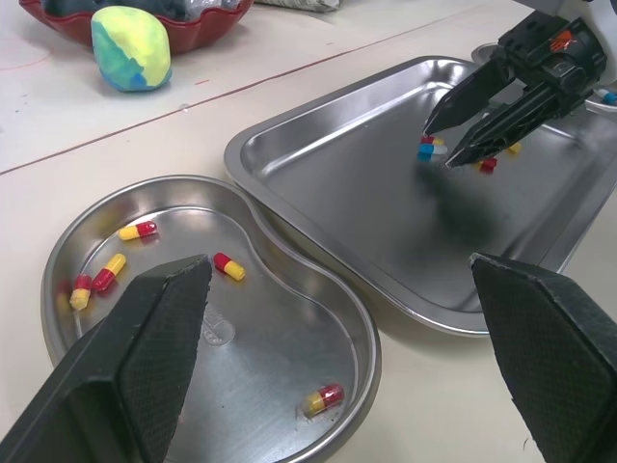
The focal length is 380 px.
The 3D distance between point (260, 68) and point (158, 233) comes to 9.7 inches.
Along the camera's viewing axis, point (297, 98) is 13.8 inches out.
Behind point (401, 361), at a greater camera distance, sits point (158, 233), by 2.0 inches.
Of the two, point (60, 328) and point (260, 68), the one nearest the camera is point (60, 328).
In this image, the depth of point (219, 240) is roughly 8.8 inches.
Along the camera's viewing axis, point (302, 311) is 7.5 inches out.
